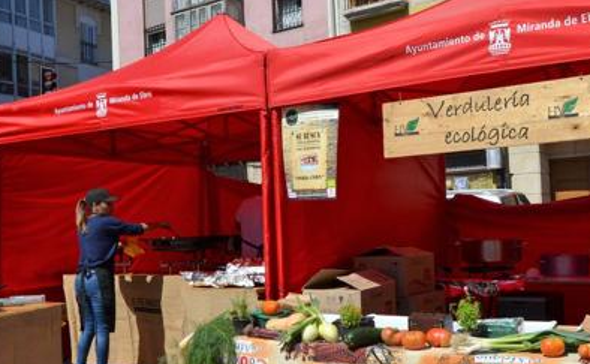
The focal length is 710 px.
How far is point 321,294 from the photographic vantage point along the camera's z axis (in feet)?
15.0

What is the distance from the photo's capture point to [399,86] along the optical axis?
4407mm

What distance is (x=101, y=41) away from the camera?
37090 millimetres

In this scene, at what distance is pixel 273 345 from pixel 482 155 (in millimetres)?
12996

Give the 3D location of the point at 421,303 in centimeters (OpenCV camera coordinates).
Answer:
(97, 93, 547)

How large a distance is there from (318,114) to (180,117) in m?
1.20

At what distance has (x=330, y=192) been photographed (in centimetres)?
470

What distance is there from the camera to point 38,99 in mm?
6391

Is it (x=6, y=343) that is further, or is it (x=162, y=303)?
(x=162, y=303)

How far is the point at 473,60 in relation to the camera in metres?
4.17

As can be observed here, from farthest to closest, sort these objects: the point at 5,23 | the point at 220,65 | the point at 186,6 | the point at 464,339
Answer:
the point at 5,23 → the point at 186,6 → the point at 220,65 → the point at 464,339

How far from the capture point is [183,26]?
66.1ft

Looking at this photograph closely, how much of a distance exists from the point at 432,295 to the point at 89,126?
3.14 meters

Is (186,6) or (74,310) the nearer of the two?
(74,310)

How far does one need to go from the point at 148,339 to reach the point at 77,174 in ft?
8.24

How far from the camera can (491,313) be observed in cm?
630

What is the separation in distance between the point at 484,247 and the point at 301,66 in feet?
9.74

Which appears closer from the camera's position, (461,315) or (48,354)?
(461,315)

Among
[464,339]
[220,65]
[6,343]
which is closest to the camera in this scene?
[464,339]

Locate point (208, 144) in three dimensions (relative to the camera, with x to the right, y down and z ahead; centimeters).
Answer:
(-109, -47, 902)

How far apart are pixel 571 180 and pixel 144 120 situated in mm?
11821

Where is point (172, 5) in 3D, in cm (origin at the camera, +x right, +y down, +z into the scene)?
(-352, -509, 2054)

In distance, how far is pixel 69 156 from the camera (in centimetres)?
798
